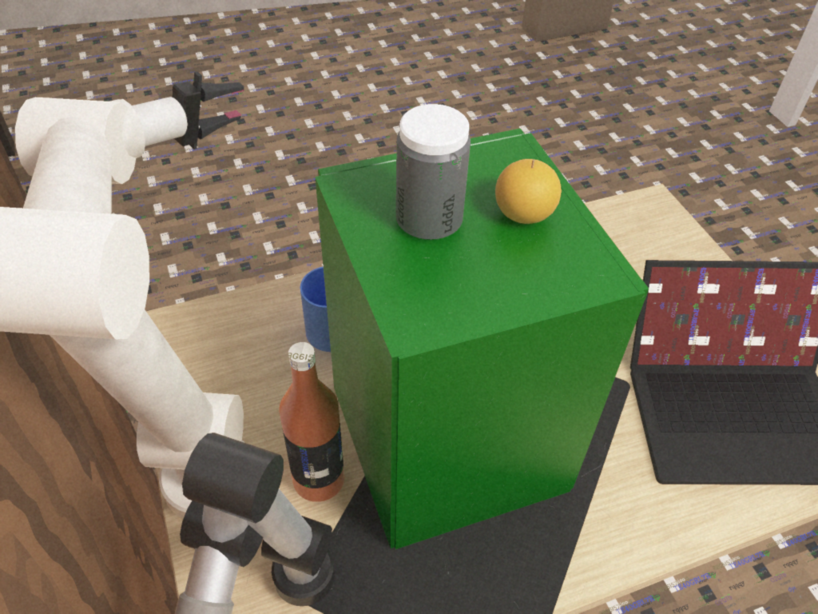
Q1. If I drew a straight line from the bottle @ (311,429) to the spot at pixel (462,498), how long would it be?
A1. 22.1 centimetres.

Q2. Estimate the depth separation of the bottle @ (311,429) relative to the jar @ (431,170).
A2. 19.7 centimetres.

Q3. Compute the depth of the laptop @ (729,372) in camera coordinates.
A3. 124.8 centimetres.

Q4. How far away from the viewer does the spot at pixel (404,88) sit?
A4. 347.1 centimetres.

Q5. Could you estimate how much farther the spot at pixel (462,498) is from the camera than the spot at pixel (467,278)?
A5. 20.5 centimetres.

Q6. What's the z-distance of the spot at pixel (291,315) from the camera?
A6. 132.4 centimetres.

Q7. need distance the laptop @ (729,372) to the jar @ (431,170)
A7. 74.5 centimetres.

Q8. Find the depth of the spot at pixel (691,328).
A8. 122.0 centimetres.

